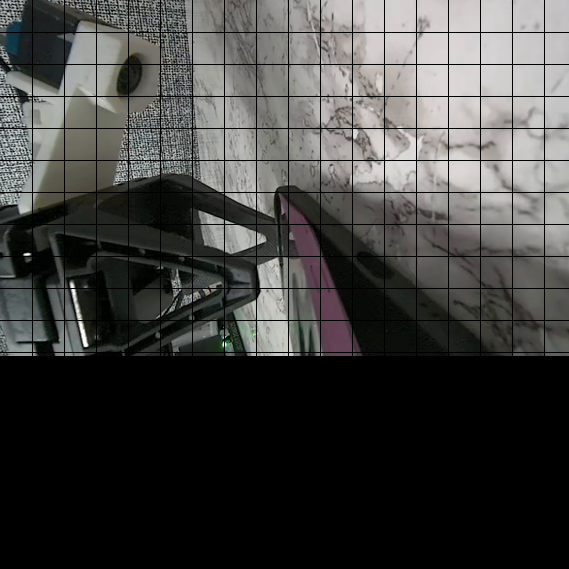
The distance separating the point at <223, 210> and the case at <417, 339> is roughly 151 mm.
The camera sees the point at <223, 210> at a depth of 227 mm.
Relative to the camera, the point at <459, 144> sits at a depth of 90 mm.
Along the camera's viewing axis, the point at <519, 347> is 77 mm out.
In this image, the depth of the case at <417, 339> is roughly 93 mm.
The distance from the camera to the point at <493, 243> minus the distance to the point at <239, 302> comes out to -99 mm.
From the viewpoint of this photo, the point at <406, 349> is 96 mm away.
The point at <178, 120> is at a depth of 665 mm.
